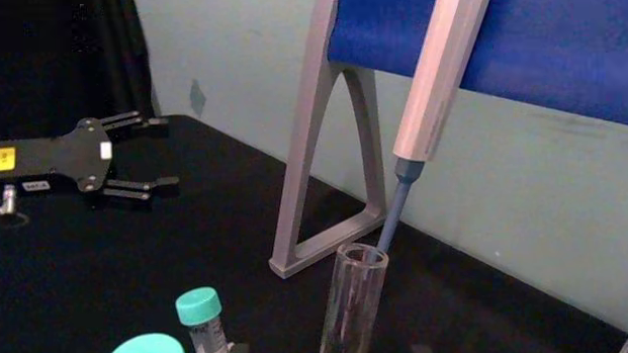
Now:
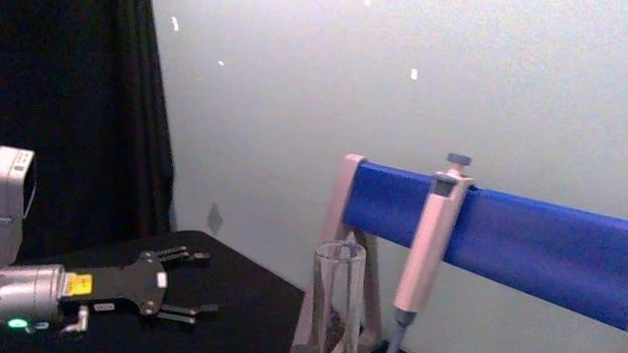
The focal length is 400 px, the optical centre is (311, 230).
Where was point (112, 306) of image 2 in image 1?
[47, 185]
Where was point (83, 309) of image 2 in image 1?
[8, 188]
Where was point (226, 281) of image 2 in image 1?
[210, 163]
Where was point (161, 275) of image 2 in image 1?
[105, 146]
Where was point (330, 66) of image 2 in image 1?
out of view
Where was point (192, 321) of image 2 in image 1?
[146, 197]
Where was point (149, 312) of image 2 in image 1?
[89, 188]
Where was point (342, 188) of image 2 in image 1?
[324, 9]
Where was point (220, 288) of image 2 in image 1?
[205, 171]
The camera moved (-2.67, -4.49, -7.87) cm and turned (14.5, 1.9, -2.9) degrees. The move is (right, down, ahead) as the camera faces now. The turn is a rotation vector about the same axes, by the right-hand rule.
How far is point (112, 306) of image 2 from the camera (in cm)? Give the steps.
Same point in image 1: (47, 185)
Lens distortion: small
Without the rotation = (47, 185) rotated by (-14.5, -1.9, 2.9) degrees = (28, 273)
Shift in x = 28 - 112 = -84 px
Pixels from centre = 28 - 311 = -283 px
Depth = (focal length * move right - pixels from centre * move ahead) / shift = (400 * (-2.67) - (-283) * (-7.87)) / (-84) = (-1068 - 2227.21) / (-84) = -3295.21 / (-84) = 39.2 cm
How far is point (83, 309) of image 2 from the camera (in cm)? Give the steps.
Same point in image 1: (8, 188)
Lens distortion: small
Without the rotation = (8, 188) rotated by (-14.5, -1.9, 2.9) degrees = (-14, 274)
Shift in x = -14 - 83 = -97 px
Pixels from centre = -14 - 311 = -325 px
Depth = (focal length * move right - pixels from centre * move ahead) / shift = (400 * (-2.67) - (-325) * (-7.87)) / (-97) = (-1068 - 2557.75) / (-97) = -3625.75 / (-97) = 37.4 cm
